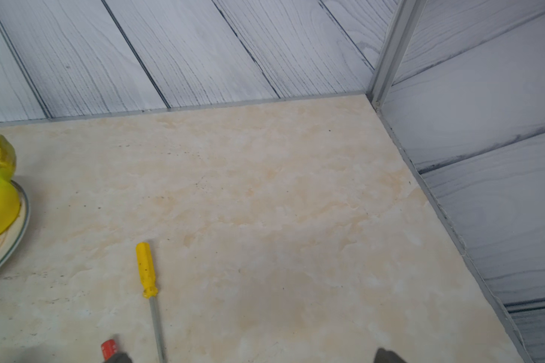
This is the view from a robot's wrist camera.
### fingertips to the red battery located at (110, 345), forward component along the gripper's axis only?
~11.4 cm

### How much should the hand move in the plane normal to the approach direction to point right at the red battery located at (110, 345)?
left: 15.2 cm, down: 14.6 cm

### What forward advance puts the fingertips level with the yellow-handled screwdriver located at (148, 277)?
~17.1 cm

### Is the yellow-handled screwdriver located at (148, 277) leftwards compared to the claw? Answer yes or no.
yes

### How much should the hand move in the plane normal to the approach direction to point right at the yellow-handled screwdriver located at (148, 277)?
left: 12.8 cm, down: 11.0 cm

